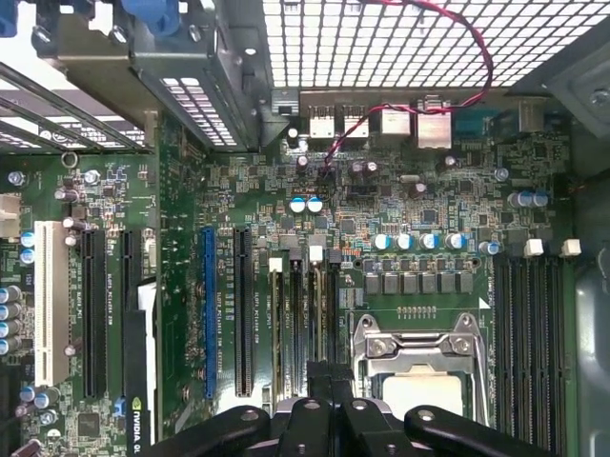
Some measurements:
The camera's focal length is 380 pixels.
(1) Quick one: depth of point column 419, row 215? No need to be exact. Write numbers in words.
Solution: twenty-one centimetres
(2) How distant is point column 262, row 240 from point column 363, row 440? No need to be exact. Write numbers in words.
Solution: thirteen centimetres
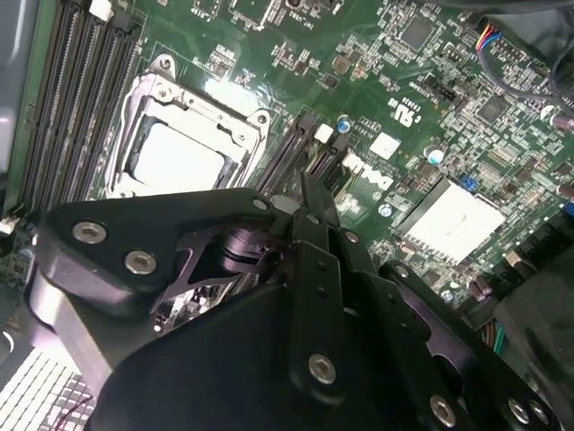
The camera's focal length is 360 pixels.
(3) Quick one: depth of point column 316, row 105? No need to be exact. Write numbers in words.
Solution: nineteen centimetres
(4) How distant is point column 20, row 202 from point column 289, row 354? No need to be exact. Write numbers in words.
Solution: twenty-three centimetres
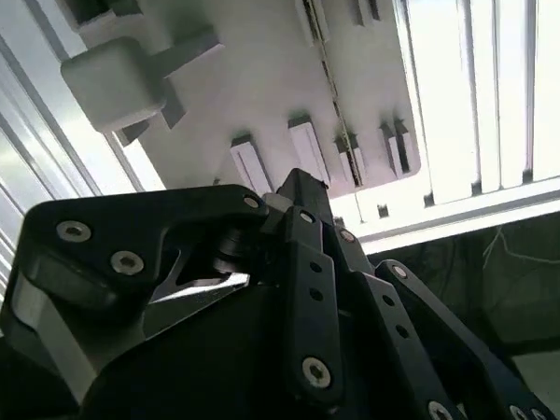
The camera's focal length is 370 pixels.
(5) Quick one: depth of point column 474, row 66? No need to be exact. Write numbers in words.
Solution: twenty-six centimetres
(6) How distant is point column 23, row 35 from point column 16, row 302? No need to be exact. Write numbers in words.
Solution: twenty-seven centimetres
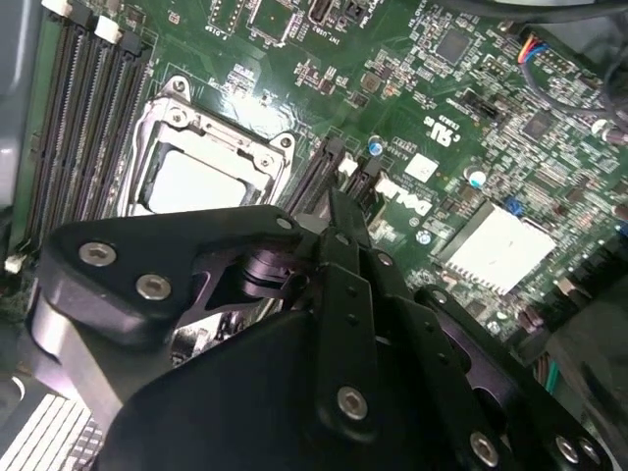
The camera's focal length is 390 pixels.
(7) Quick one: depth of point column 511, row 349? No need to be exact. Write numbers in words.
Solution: twenty-five centimetres
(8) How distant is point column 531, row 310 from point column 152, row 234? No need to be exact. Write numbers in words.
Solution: twenty-four centimetres
